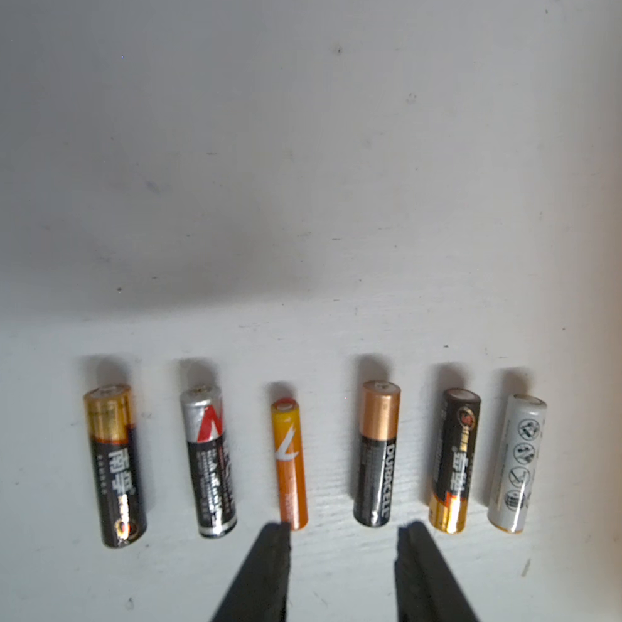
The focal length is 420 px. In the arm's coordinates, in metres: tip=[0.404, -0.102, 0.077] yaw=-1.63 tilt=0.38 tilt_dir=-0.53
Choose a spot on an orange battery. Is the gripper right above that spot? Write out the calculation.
Orange battery: pixel (287, 423)
Going straight down, the gripper lands at: (317, 422)
Gap right in the picture ≈ -0.011 m
Gap up in the picture ≈ 0.004 m
Picture right, in the arm's axes = (cos(yaw), sin(yaw)) = (cos(-1.63), sin(-1.63)) = (-0.059, -0.998)
Picture up, in the arm's axes = (-sin(yaw), cos(yaw)) = (0.998, -0.059)
Move = gap right × picture right + gap up × picture up = -0.011 × (-0.059, -0.998) + 0.004 × (0.998, -0.059) = (0.005, 0.011) m
Target = tip + move = (0.404, -0.102) + (0.005, 0.011) = (0.409, -0.091) m
Length of the move = √(0.005² + 0.011²) = 0.012 m
Lined up (within 0.02 m)? 0.012 < 0.02, so yes
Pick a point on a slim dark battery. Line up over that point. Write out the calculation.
Slim dark battery: pixel (108, 403)
Going straight down, the gripper lands at: (317, 422)
Gap right in the picture ≈ -0.067 m
Gap up in the picture ≈ 0.015 m
Picture right, in the arm's axes = (cos(yaw), sin(yaw)) = (cos(-1.63), sin(-1.63)) = (-0.059, -0.998)
Picture up, in the arm's axes = (-sin(yaw), cos(yaw)) = (0.998, -0.059)
Move = gap right × picture right + gap up × picture up = -0.067 × (-0.059, -0.998) + 0.015 × (0.998, -0.059) = (0.019, 0.066) m
Target = tip + move = (0.404, -0.102) + (0.019, 0.066) = (0.423, -0.036) m
Length of the move = √(0.019² + 0.066²) = 0.069 m
Lined up before the move (within 0.02 m)? 0.069 ≥ 0.02, so no
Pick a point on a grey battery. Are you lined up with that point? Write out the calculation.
Grey battery: pixel (526, 408)
Going straight down, the gripper lands at: (317, 422)
Gap right in the picture ≈ 0.076 m
Gap up in the picture ≈ 0.004 m
Picture right, in the arm's axes = (cos(yaw), sin(yaw)) = (cos(-1.63), sin(-1.63)) = (-0.059, -0.998)
Picture up, in the arm's axes = (-sin(yaw), cos(yaw)) = (0.998, -0.059)
Move = gap right × picture right + gap up × picture up = 0.076 × (-0.059, -0.998) + 0.004 × (0.998, -0.059) = (0.000, -0.076) m
Target = tip + move = (0.404, -0.102) + (0.000, -0.076) = (0.404, -0.178) m
Length of the move = √(0.000² + (-0.076)²) = 0.076 m
Lined up (within 0.02 m)? 0.076 ≥ 0.02, so no
